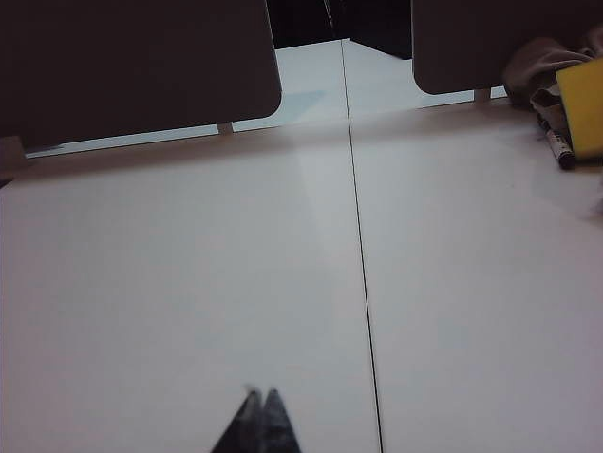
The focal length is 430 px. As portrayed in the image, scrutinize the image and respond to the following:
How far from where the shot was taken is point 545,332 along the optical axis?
272 mm

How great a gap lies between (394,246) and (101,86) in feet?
1.725

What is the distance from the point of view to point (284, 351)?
29.1 centimetres

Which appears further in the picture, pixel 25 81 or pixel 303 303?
pixel 25 81

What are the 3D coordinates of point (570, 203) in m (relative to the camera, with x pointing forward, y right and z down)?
(0.391, 0.244, -0.021)

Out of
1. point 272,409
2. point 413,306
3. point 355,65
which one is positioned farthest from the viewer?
point 355,65

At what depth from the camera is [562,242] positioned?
0.345 metres

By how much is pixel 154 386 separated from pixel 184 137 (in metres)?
0.521

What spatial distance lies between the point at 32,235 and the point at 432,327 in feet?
1.469

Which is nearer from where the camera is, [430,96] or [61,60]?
[61,60]

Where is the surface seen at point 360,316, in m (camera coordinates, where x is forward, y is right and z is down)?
(0.308, 0.042, 0.064)

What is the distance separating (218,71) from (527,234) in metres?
0.478

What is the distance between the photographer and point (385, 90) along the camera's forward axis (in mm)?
789

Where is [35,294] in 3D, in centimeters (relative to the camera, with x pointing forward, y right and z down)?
(39.4, -24.0, 6.2)

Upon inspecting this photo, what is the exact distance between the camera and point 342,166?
53.2 cm

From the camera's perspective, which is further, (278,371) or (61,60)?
(61,60)

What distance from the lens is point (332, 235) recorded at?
1.327 feet

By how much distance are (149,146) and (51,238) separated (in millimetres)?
272

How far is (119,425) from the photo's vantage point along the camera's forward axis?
261mm

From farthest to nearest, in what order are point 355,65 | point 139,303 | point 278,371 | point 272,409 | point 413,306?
point 355,65, point 139,303, point 413,306, point 278,371, point 272,409

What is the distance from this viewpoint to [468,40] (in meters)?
0.601

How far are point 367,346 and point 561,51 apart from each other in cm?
47.5

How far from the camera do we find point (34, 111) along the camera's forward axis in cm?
68.1
